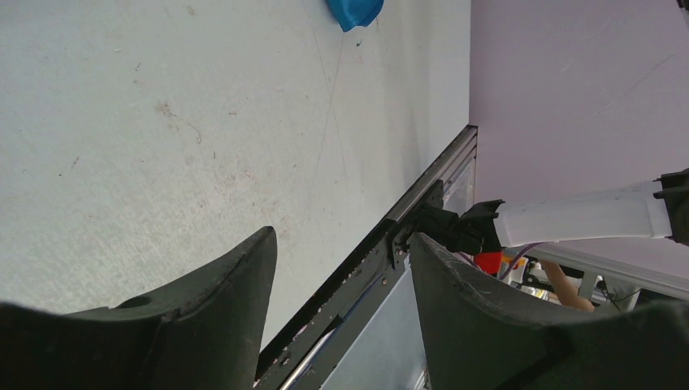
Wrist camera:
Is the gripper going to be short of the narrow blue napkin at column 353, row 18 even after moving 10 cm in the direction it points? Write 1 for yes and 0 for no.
1
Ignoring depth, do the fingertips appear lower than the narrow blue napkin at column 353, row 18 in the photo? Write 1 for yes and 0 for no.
1
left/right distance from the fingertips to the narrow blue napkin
Right 0.9 cm
